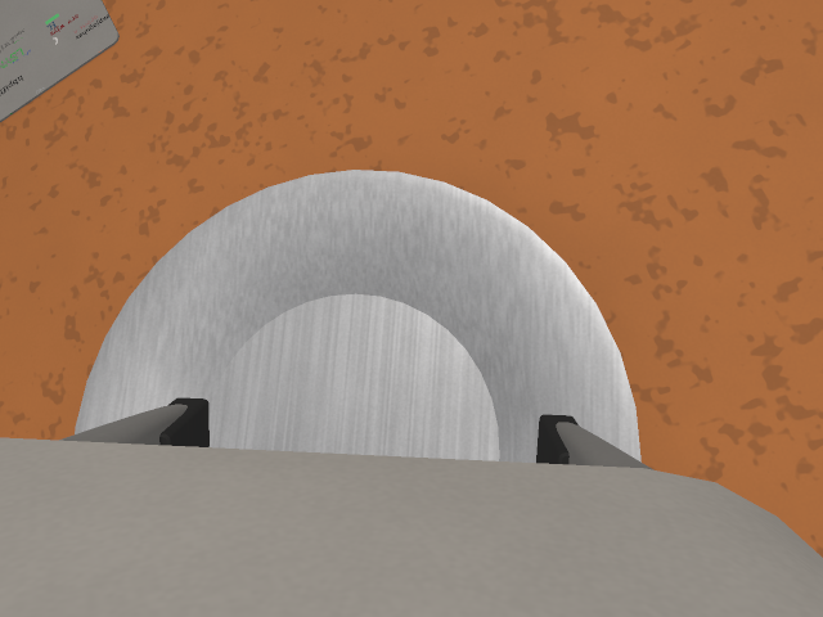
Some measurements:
to reach the card do the jaws go right? Return JSON.
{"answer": false}
need to line the fingers up with point (5, 360), which way, left or right? Return JSON.
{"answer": "left"}
Measure the gap from the fingertips to the plate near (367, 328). Report lengths in cm. Return JSON.
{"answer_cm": 4.7}
Am I to the right of point (818, 270), meaning I should slide left? Return JSON.
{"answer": false}
With 25 cm more along my pointing direction, would I still be short of the card? Return JSON.
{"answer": false}
How far do you have to raise or lower the gripper, in its own frame, to point straight at the card in cm? Return JSON. Use signs: + is down.
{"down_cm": -10.6}
If the jaws kept going straight ahead, would they pass within 4 cm of point (126, 334)? Return JSON.
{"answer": false}
